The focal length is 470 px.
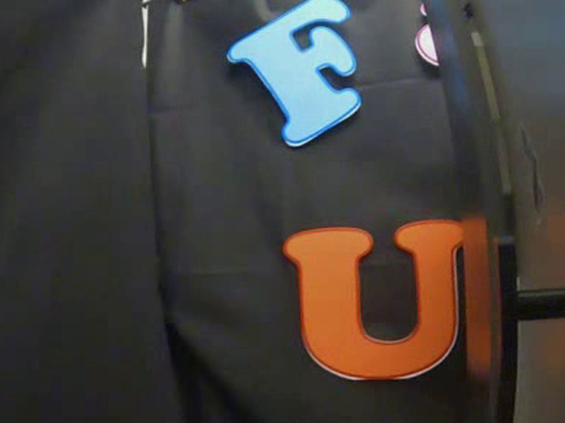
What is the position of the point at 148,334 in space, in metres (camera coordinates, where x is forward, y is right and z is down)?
(0.782, -0.245, 0.247)

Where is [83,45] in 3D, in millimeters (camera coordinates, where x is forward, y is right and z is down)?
(771, -373, -369)

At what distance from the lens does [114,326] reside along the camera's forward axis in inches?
28.56

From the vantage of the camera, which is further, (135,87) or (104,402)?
(135,87)

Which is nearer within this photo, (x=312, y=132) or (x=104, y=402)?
(x=104, y=402)

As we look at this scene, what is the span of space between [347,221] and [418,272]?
0.541 feet

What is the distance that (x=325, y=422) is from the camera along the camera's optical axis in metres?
0.791

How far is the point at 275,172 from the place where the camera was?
2.880 feet

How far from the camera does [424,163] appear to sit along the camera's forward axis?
2.670 ft

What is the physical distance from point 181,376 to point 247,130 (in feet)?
1.898

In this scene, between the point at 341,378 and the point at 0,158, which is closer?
the point at 0,158

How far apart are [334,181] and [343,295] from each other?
0.239m

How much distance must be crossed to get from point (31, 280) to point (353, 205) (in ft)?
1.860

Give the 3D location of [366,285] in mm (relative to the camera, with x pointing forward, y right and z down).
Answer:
(812, 152, 149)

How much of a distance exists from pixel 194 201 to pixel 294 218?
0.205 m

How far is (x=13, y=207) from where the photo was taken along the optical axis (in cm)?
61.5

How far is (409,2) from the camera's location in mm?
854

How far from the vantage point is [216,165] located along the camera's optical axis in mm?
905

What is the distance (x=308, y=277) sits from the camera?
2.748ft

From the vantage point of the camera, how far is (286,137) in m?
0.883

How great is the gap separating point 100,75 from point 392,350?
0.798 metres
